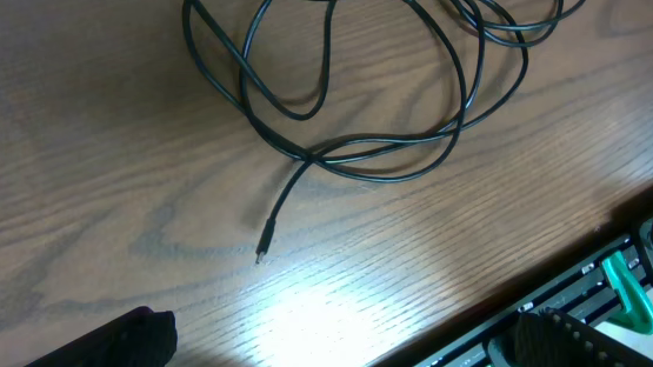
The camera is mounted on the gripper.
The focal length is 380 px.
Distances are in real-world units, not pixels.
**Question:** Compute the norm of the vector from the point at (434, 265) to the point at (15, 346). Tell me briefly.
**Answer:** roughly 12.0 inches

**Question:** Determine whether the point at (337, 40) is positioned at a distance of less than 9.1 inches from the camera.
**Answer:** nope

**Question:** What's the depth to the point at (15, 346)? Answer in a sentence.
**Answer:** The camera is 10.3 inches from the point at (15, 346).

